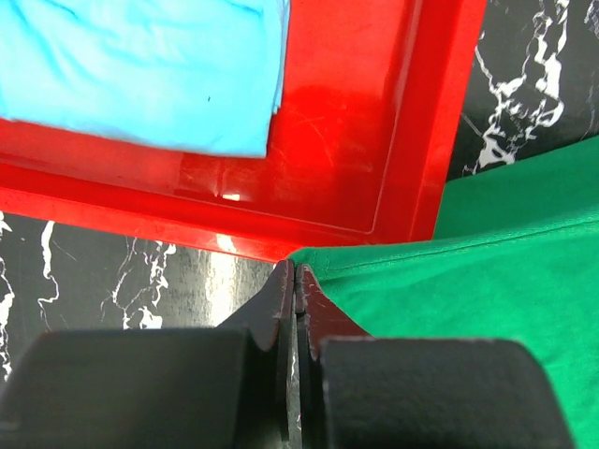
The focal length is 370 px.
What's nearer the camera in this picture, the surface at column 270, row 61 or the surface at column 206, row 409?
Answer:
the surface at column 206, row 409
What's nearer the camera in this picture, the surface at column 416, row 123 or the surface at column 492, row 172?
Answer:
the surface at column 416, row 123
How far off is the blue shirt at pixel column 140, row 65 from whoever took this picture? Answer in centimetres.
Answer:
24.8 cm
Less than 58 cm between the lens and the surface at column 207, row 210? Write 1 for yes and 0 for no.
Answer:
1
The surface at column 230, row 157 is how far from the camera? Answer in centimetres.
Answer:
27.7 cm
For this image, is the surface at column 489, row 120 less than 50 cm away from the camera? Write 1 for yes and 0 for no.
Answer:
1
